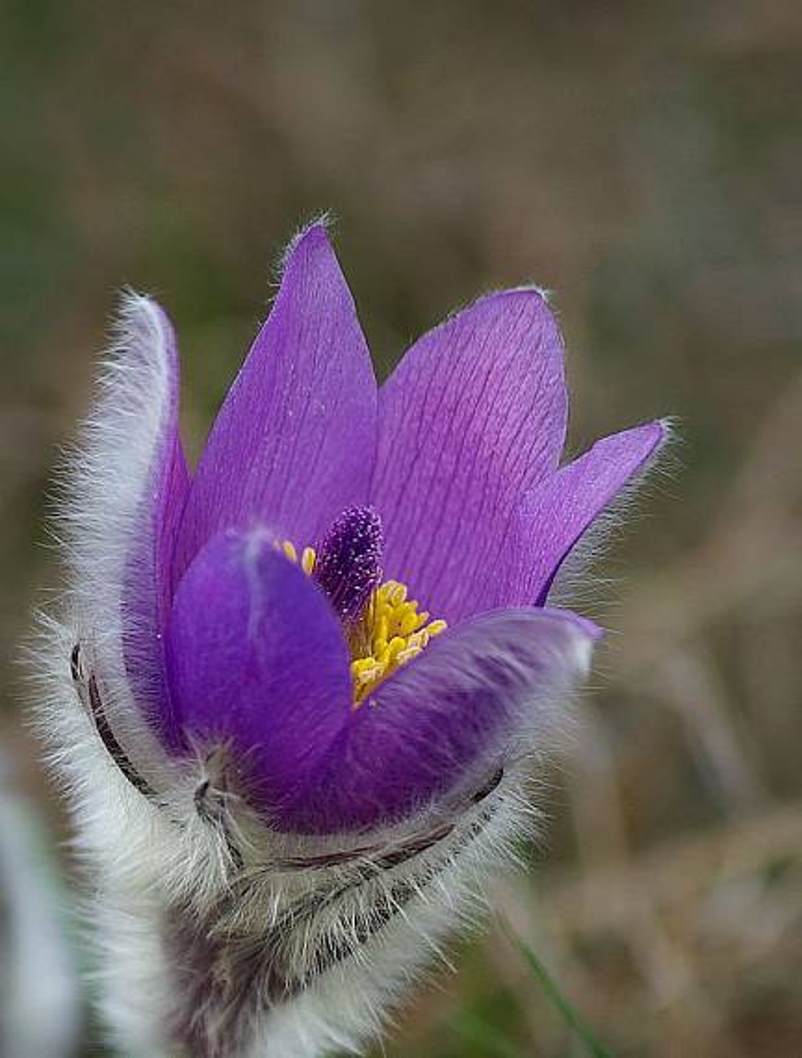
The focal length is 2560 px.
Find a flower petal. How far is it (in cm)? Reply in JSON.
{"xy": [127, 513], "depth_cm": 18.8}
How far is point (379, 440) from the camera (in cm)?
21.7
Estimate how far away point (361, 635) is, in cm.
20.9
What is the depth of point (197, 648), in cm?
18.4
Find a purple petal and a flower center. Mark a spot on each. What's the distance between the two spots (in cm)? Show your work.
Purple petal: pixel (153, 494), depth: about 18.7 cm
Flower center: pixel (366, 600), depth: about 20.6 cm
Offset across the image: about 1.7 cm
Depth offset = 20.6 - 18.7 = 1.9 cm
Total distance = sqrt(offset across the image^2 + depth offset^2) = sqrt(1.7^2 + 1.9^2) = 2.5 cm
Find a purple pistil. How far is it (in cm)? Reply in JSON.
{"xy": [351, 561], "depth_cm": 20.1}
